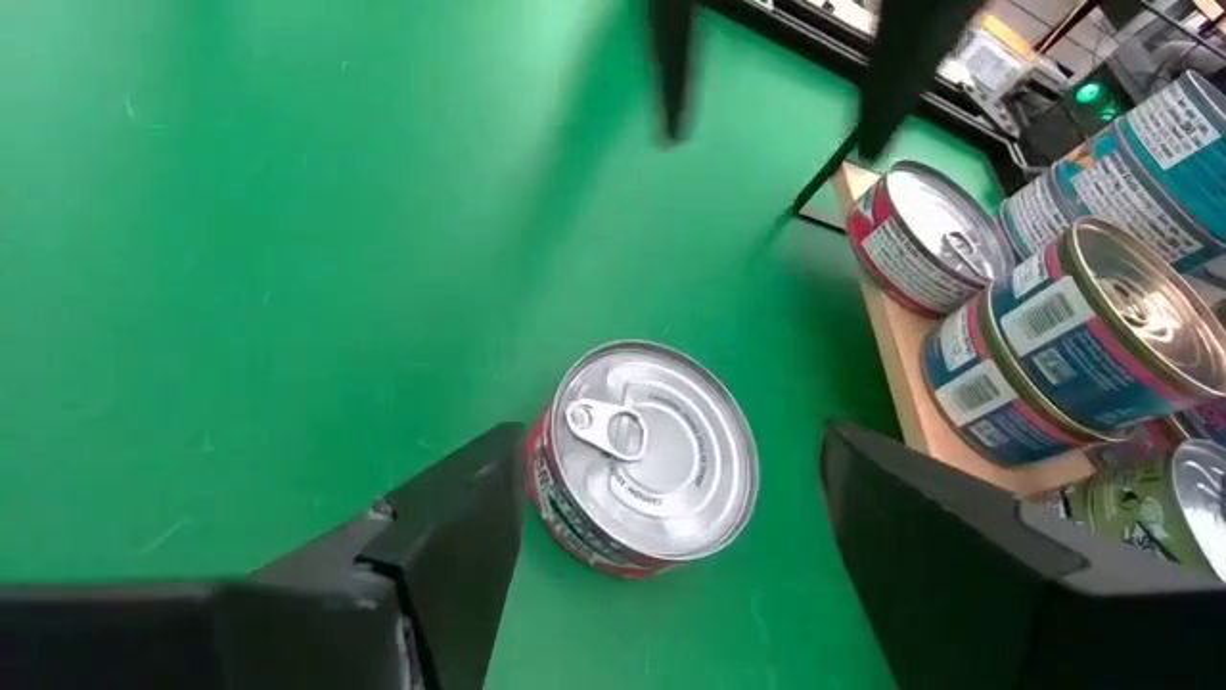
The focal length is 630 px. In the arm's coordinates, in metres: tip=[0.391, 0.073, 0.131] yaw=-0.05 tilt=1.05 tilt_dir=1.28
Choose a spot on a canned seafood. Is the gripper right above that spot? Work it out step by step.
Canned seafood: pixel (640, 443)
Where the gripper would land: (490, 617)
Gap right in the picture ~ 0.040 m
Gap up in the picture ~ 0.056 m
Picture right, in the arm's axes = (cos(yaw), sin(yaw)) = (cos(-0.05), sin(-0.05)) = (0.999, -0.050)
Picture up, in the arm's axes = (-sin(yaw), cos(yaw)) = (0.050, 0.999)
Move = gap right * picture right + gap up * picture up = 0.040 * (0.999, -0.050) + 0.056 * (0.050, 0.999) = (0.043, 0.054) m
New position = tip + move = (0.391, 0.073) + (0.043, 0.054) = (0.434, 0.127) m
Length of the move = sqrt(0.043**2 + 0.054**2) = 0.069 m
Lined up (within 0.02 m)? 0.069 >= 0.02, so no
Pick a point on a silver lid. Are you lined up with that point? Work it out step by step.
Silver lid: pixel (947, 219)
Where the gripper would land: (490, 617)
Gap right in the picture ~ 0.204 m
Gap up in the picture ~ 0.201 m
Picture right, in the arm's axes = (cos(yaw), sin(yaw)) = (cos(-0.05), sin(-0.05)) = (0.999, -0.050)
Picture up, in the arm's axes = (-sin(yaw), cos(yaw)) = (0.050, 0.999)
Move = gap right * picture right + gap up * picture up = 0.204 * (0.999, -0.050) + 0.201 * (0.050, 0.999) = (0.214, 0.191) m
New position = tip + move = (0.391, 0.073) + (0.214, 0.191) = (0.605, 0.264) m
Length of the move = sqrt(0.214**2 + 0.191**2) = 0.287 m
Lined up (within 0.02 m)? 0.287 >= 0.02, so no
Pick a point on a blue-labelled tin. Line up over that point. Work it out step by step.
Blue-labelled tin: pixel (1113, 334)
Where the gripper would land: (490, 617)
Gap right in the picture ~ 0.190 m
Gap up in the picture ~ 0.088 m
Picture right, in the arm's axes = (cos(yaw), sin(yaw)) = (cos(-0.05), sin(-0.05)) = (0.999, -0.050)
Picture up, in the arm's axes = (-sin(yaw), cos(yaw)) = (0.050, 0.999)
Move = gap right * picture right + gap up * picture up = 0.190 * (0.999, -0.050) + 0.088 * (0.050, 0.999) = (0.194, 0.078) m
New position = tip + move = (0.391, 0.073) + (0.194, 0.078) = (0.585, 0.151) m
Length of the move = sqrt(0.194**2 + 0.078**2) = 0.209 m
Already lined up (within 0.02 m)? 0.209 >= 0.02, so no
